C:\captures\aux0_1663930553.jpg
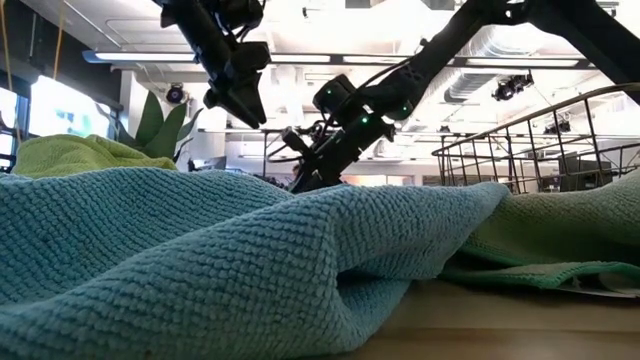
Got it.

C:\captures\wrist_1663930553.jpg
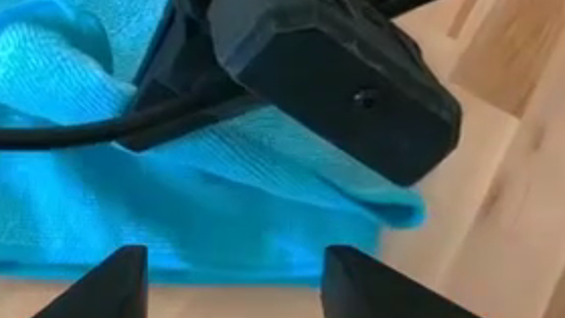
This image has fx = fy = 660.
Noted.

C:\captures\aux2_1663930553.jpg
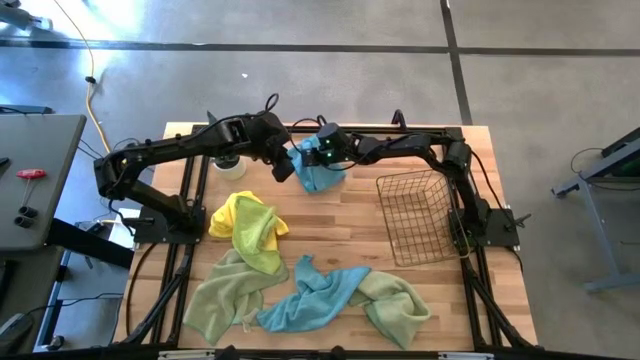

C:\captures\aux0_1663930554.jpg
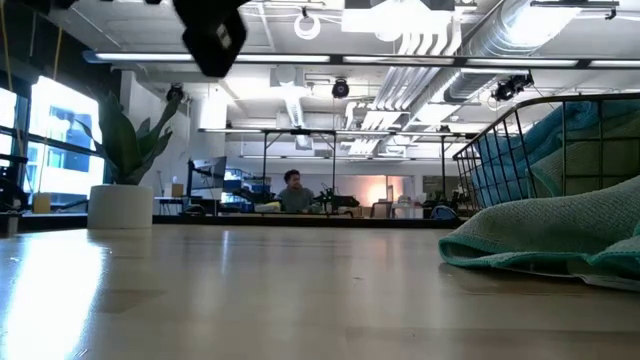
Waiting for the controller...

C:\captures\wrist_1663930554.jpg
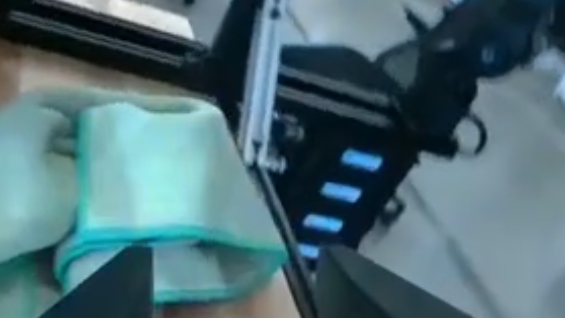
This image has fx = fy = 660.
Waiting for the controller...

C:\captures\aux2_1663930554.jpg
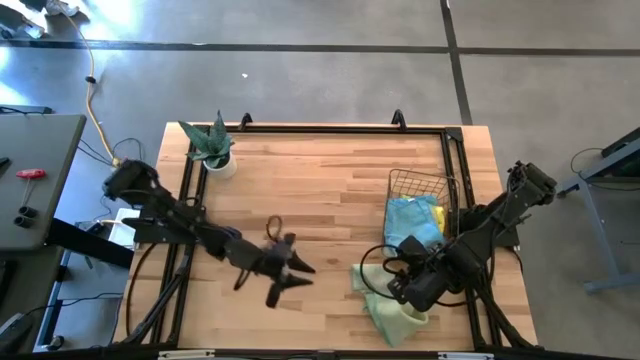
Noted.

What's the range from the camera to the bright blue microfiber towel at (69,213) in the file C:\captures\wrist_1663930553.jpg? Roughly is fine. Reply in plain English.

Depth: 25cm.

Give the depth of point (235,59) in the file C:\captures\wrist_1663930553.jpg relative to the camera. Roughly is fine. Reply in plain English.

I'd say 13cm.

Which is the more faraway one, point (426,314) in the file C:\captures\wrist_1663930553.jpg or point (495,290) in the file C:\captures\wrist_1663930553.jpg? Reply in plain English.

Point (495,290) in the file C:\captures\wrist_1663930553.jpg is further away.

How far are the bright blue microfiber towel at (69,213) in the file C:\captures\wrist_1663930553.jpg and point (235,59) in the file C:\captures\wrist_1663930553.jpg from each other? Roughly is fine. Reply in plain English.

About 15cm apart.

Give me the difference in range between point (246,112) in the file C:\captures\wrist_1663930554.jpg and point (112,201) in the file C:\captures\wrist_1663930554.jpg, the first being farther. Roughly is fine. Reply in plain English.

Something like 24cm.

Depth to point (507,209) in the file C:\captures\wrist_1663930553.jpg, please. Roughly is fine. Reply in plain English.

Maybe 30cm.

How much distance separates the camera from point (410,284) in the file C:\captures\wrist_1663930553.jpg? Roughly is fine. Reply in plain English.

Point (410,284) in the file C:\captures\wrist_1663930553.jpg sits about 9cm away.

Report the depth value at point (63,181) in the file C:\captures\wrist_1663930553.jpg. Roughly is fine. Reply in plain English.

Depth: 26cm.

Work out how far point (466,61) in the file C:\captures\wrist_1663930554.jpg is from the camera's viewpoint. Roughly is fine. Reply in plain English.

Roughly 68cm.

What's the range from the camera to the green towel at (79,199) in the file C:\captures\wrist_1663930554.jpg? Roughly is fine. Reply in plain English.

Roughly 33cm from the viewpoint.

